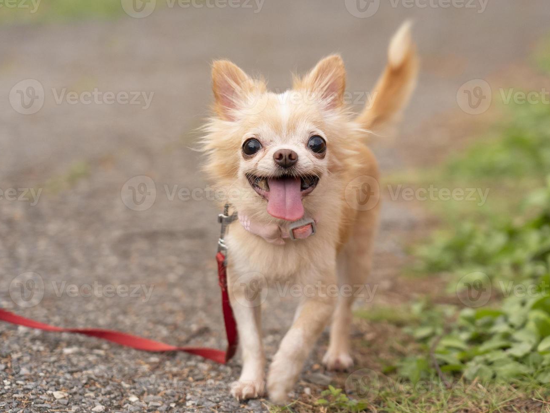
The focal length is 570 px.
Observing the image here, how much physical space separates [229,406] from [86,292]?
176 cm

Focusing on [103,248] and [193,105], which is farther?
[193,105]

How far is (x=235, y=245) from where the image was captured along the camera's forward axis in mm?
2908

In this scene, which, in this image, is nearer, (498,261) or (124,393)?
(124,393)

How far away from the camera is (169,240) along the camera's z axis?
5.27 m

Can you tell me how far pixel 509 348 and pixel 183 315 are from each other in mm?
2105

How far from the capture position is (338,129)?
298cm

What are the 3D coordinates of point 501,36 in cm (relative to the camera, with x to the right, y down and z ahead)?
(588, -440, 1463)

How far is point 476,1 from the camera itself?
18916mm

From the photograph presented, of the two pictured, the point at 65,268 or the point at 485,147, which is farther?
the point at 485,147

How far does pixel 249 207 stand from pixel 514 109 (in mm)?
7251

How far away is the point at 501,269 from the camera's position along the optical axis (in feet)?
14.7

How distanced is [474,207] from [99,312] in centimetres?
400

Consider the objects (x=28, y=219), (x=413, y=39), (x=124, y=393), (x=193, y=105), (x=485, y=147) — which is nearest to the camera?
(x=124, y=393)

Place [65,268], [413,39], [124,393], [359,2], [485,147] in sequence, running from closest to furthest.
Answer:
[124,393] < [65,268] < [485,147] < [413,39] < [359,2]

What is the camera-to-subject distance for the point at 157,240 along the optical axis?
5.24 meters

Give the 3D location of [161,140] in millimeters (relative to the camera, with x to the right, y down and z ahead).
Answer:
(-1633, -956, 8169)

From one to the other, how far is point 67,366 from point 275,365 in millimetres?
1154

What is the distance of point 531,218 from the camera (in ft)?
17.6

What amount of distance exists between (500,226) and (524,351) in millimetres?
2156

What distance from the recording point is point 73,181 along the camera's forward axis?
642 centimetres

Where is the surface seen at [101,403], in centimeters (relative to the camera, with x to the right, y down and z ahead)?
(-83, 94, 270)

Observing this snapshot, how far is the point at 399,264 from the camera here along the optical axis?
200 inches
